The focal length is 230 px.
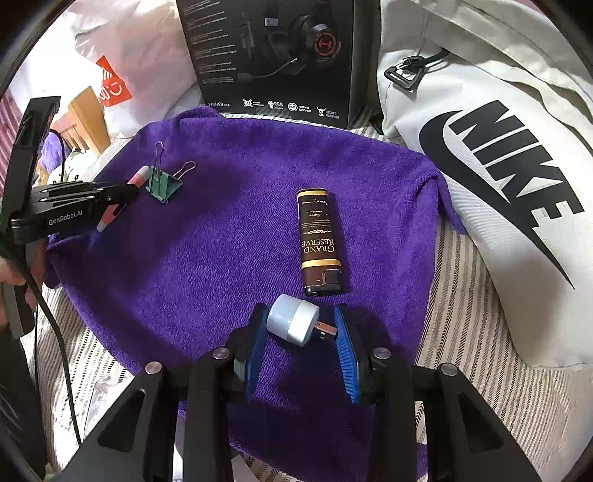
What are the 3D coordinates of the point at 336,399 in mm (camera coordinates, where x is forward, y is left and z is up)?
(103, -19, -80)

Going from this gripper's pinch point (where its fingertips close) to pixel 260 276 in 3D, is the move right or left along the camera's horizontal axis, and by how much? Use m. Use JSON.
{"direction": "left", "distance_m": 0.027}

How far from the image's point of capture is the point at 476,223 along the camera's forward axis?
11.9 centimetres

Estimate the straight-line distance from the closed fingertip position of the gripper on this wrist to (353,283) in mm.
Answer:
36

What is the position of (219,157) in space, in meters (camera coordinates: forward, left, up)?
(0.202, 0.081, 0.093)

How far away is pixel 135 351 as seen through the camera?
0.12 meters

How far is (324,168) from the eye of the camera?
17.7 cm

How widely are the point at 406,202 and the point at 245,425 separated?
0.17m

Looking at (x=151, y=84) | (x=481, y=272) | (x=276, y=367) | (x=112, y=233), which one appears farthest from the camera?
(x=151, y=84)

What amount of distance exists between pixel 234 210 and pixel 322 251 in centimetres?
7.9

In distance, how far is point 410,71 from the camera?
0.415 feet

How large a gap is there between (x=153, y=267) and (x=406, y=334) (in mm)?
175

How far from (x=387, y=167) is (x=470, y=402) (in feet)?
0.51

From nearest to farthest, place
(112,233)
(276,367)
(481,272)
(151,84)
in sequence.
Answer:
(276,367) < (481,272) < (112,233) < (151,84)

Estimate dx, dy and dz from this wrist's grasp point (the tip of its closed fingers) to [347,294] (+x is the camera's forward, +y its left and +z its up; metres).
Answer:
(0.004, -0.026, 0.011)

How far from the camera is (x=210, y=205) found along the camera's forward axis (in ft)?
0.57

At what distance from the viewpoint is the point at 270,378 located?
0.11 meters

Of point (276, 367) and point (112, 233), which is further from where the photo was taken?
point (112, 233)

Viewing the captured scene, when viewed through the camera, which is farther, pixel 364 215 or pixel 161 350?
pixel 364 215

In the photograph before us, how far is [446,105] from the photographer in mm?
108

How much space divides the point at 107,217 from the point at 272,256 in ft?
0.62

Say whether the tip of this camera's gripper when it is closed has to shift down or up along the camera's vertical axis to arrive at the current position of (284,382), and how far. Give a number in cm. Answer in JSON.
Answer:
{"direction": "down", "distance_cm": 3.5}

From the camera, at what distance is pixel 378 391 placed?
0.06m

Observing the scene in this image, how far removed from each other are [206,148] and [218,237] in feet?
0.38

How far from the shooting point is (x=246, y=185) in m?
0.18

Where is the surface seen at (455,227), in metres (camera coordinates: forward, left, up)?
(0.152, -0.123, 0.020)

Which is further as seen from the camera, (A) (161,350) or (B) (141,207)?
(B) (141,207)
